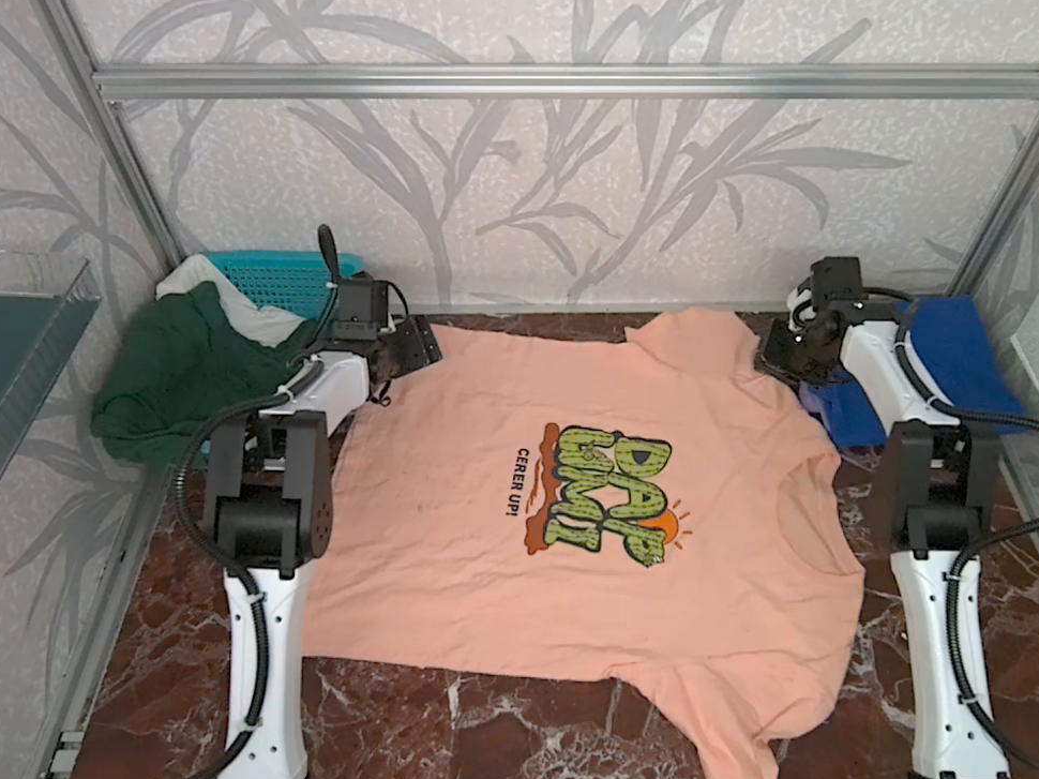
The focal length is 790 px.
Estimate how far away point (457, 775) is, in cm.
81.2
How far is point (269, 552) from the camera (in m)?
0.662
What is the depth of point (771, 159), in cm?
108.6
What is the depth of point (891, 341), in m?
0.849
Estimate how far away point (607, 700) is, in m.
0.863
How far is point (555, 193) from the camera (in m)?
1.127
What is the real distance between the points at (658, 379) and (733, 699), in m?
0.461
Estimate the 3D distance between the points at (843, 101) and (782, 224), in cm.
20.1
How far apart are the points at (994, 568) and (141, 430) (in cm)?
105.8
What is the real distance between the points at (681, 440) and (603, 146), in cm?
41.7
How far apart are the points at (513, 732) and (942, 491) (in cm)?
49.7
